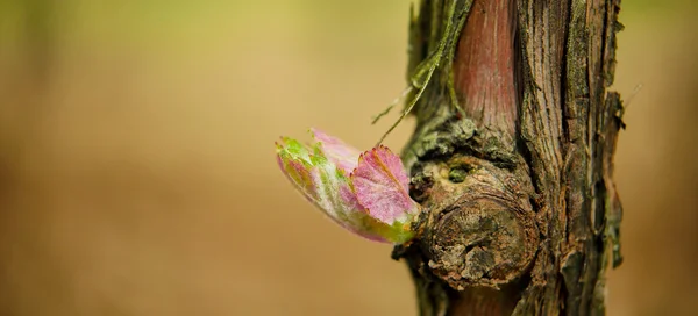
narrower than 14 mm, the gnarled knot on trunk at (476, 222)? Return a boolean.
false
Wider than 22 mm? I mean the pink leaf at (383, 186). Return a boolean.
false
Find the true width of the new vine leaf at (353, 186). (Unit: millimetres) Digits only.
19
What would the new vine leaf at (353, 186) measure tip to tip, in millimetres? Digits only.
35
